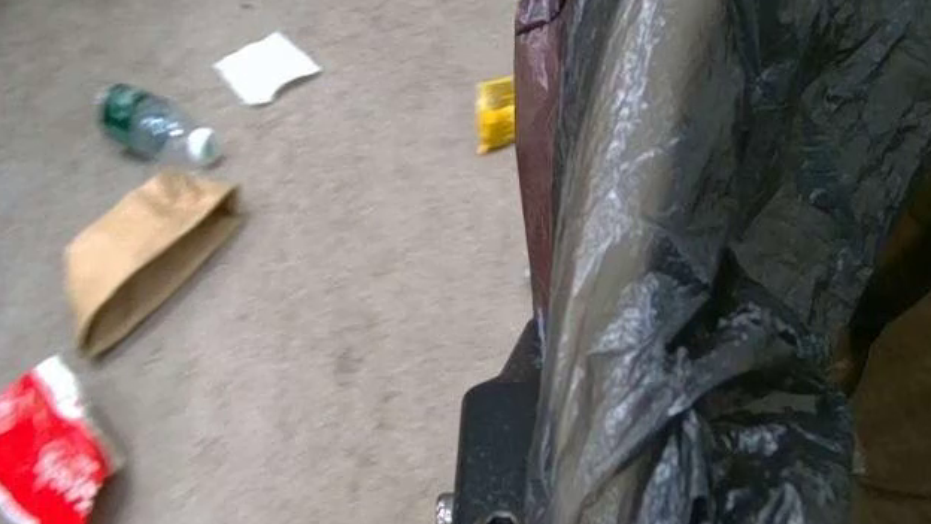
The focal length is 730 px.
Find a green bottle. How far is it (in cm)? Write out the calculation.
Pixel: (149, 124)
Opposite edges: (99, 107), (218, 156)
Span in pixels = √((218 - 99)² + (156 - 107)²) = 129 px
Real span ≈ 16.3 cm
Depth = focal length · real span / span in pixels = 730 · 16.3 / 129 = 92.2 cm
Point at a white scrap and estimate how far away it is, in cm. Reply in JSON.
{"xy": [264, 69], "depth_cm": 98.0}
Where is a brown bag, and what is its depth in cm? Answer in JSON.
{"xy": [146, 254], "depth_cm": 71.1}
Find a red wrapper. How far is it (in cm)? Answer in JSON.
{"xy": [39, 476], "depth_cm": 59.9}
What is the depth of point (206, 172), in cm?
86.1
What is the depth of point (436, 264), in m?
0.75
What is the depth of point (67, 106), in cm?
95.6
